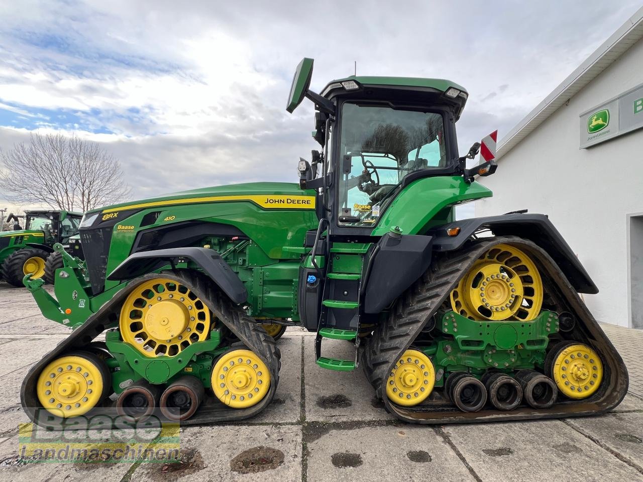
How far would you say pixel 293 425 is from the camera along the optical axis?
105 inches

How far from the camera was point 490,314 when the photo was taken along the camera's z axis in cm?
296

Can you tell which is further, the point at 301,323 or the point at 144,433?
the point at 301,323

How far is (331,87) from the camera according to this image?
119 inches

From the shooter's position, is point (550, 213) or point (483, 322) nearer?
point (483, 322)

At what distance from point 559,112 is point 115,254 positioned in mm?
9797

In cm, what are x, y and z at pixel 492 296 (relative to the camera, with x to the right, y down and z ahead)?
(146, 48, 288)

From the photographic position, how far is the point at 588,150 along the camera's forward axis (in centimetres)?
726

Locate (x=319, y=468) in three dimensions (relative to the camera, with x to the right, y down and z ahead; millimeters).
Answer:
(-11, 1444, 2139)

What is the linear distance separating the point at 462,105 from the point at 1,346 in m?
6.60

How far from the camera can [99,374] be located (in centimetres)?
265

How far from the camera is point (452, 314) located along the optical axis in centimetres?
280

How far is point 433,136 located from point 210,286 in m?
2.45

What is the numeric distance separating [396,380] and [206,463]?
1484mm

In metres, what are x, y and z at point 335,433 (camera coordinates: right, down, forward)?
(0.11, 1.45, 2.54)

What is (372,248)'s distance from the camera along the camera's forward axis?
2.93m

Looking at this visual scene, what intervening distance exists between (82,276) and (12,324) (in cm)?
428

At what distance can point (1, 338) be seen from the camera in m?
5.12

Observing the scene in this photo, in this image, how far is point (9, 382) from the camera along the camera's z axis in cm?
343

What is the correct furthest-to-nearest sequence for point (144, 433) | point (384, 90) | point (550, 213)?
point (550, 213)
point (384, 90)
point (144, 433)

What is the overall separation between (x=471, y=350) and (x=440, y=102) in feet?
7.37

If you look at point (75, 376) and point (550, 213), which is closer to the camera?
point (75, 376)

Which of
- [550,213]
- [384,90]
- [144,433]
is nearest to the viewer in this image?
[144,433]
